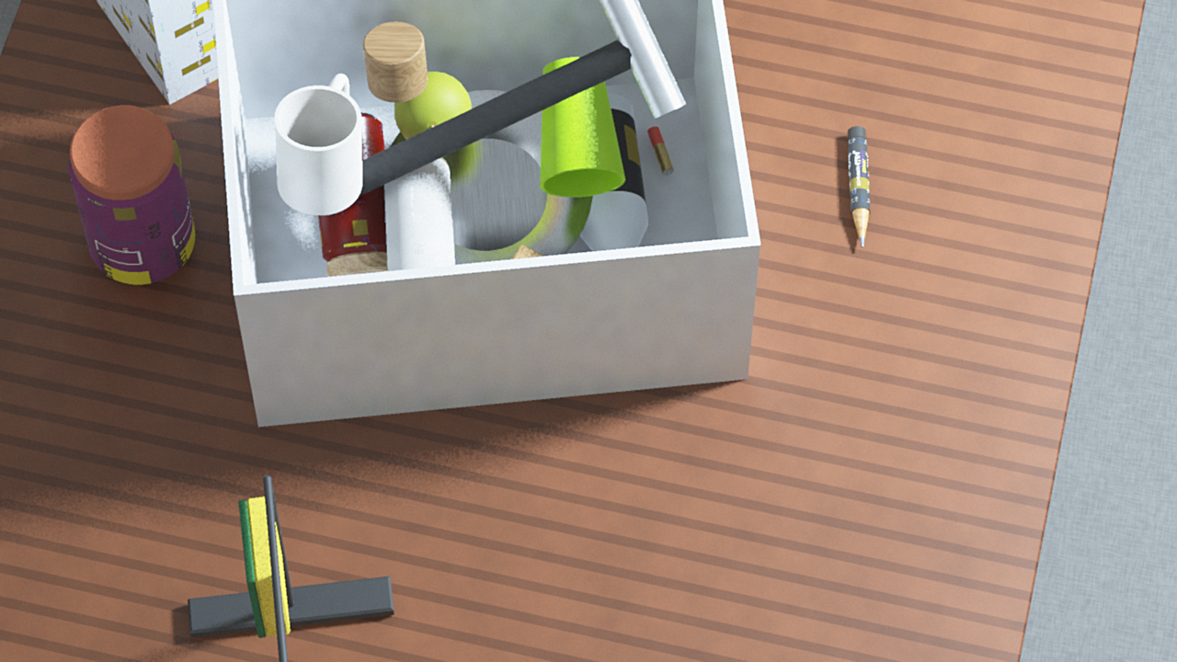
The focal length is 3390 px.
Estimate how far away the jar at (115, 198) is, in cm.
271.2
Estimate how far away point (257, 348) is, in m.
2.635
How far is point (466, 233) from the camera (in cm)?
279.4
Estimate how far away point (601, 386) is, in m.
2.756
